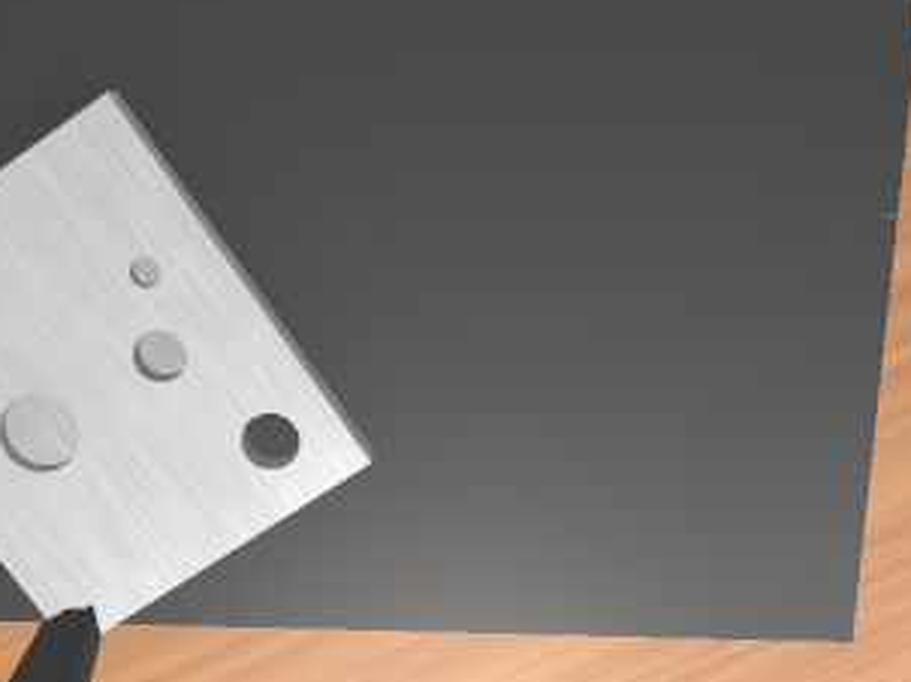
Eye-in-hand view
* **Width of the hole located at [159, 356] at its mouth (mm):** 15 mm
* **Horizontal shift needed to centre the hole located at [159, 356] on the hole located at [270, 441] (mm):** 38 mm
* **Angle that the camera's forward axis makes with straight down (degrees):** 15 deg
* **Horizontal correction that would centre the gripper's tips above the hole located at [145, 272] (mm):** 81 mm
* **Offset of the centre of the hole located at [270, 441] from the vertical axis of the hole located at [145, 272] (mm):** 57 mm
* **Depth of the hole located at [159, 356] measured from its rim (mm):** 8 mm
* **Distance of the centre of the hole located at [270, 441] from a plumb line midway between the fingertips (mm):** 71 mm
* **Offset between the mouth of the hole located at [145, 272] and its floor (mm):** 5 mm
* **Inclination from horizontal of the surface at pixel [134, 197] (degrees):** 0 deg
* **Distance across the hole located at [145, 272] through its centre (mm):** 9 mm
